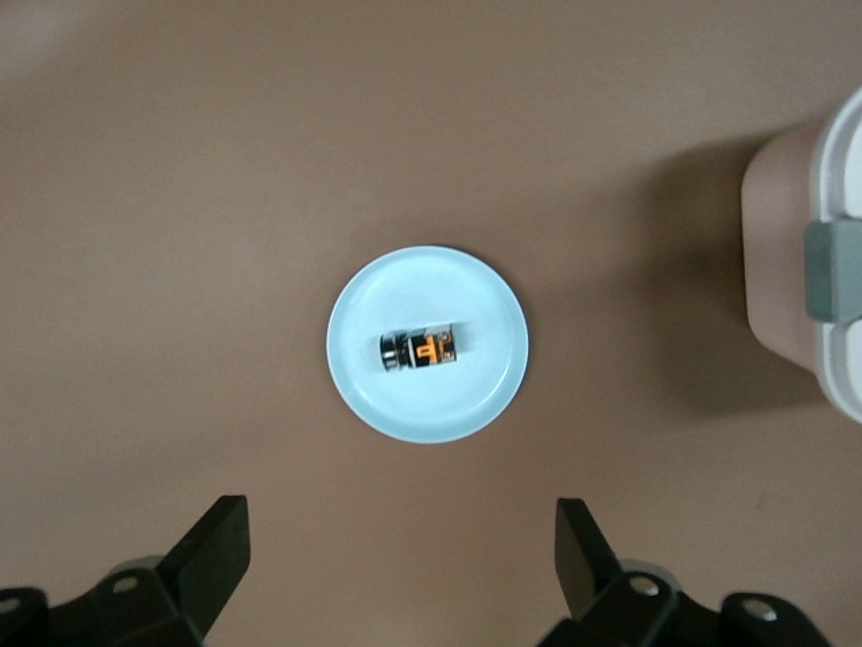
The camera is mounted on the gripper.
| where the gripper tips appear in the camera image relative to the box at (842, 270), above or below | below |
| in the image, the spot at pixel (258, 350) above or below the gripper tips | above |
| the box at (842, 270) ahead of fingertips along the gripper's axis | 17 centimeters |
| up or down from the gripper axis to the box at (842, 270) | up |
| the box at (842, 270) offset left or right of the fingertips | 26 centimeters to the right |
